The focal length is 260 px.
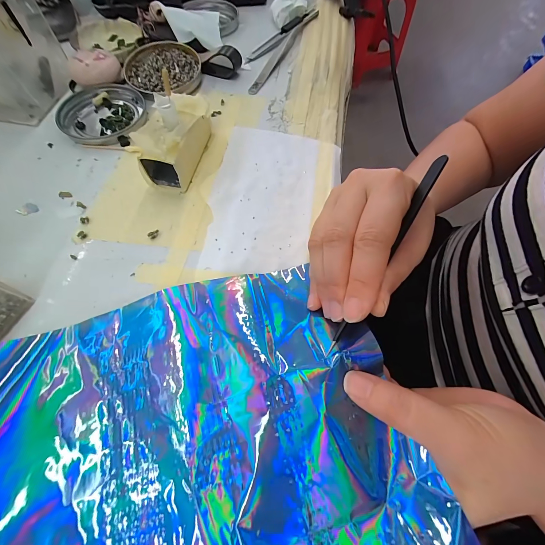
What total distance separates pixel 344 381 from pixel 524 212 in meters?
0.173

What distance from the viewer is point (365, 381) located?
142mm

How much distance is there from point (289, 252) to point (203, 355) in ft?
0.311

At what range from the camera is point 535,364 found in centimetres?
16.2

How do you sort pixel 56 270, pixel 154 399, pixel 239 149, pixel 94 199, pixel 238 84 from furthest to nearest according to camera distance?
1. pixel 238 84
2. pixel 239 149
3. pixel 94 199
4. pixel 56 270
5. pixel 154 399

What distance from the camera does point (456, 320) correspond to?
24.1 cm

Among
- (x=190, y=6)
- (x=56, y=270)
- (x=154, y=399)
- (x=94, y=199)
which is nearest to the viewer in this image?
(x=154, y=399)

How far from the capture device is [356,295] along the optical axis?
0.448 ft

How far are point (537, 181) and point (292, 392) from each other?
215mm

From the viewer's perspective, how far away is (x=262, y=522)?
0.119 m

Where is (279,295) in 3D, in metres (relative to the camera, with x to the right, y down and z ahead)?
(0.005, 0.015, 0.176)

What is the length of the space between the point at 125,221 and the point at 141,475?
170 millimetres

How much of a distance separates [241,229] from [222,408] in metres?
0.126

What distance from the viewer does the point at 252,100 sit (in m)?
0.274

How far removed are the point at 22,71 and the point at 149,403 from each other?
325mm

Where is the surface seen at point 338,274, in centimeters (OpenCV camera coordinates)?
(3.8, 0.1, 14.7)

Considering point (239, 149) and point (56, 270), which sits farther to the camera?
point (239, 149)

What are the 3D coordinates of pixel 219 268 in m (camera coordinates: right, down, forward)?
(-0.039, -0.003, 0.191)

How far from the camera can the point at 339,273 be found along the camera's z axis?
0.146m

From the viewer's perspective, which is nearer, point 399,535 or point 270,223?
point 399,535

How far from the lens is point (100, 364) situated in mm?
160

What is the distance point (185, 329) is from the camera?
0.509 feet

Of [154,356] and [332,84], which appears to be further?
[332,84]
